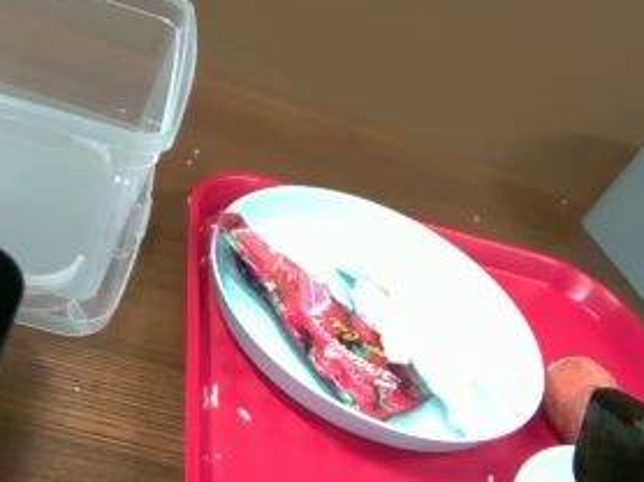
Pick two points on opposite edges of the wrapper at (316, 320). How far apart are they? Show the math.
True span ≈ 13.2 cm
Opposite edges: (222, 217), (401, 414)
Span in the image = √((401 - 222)² + (414 - 217)²) = 266 px
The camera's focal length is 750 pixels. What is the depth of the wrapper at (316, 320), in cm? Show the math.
Depth = focal length × true span / span in the image = 750 × 13.2 / 266 = 37.2 cm
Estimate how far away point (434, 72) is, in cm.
61.7
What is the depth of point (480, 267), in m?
0.450
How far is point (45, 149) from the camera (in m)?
0.290
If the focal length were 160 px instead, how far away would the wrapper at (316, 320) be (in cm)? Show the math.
Depth = focal length × true span / span in the image = 160 × 13.2 / 266 = 7.9 cm
